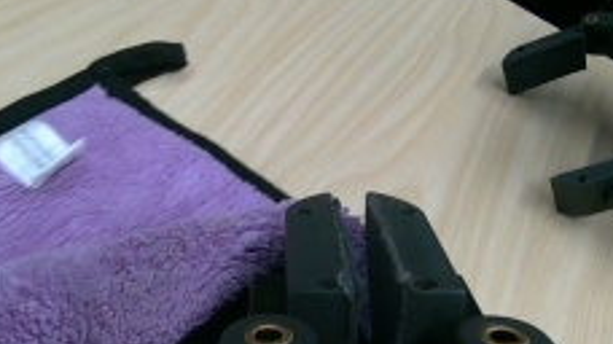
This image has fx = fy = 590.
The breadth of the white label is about 22 mm.
